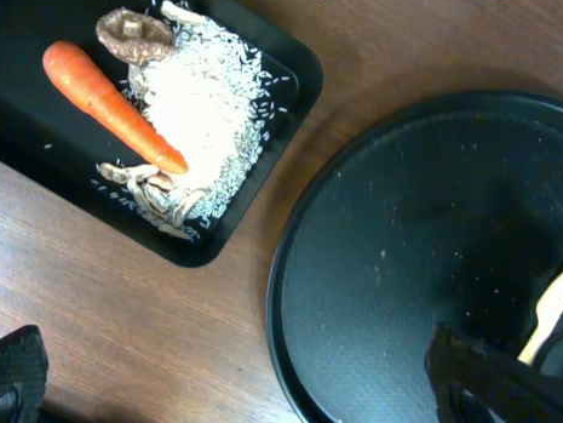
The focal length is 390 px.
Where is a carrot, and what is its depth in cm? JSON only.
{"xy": [75, 75], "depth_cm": 28.4}
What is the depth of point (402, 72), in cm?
32.8
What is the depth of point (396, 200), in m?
0.341
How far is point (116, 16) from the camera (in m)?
0.289
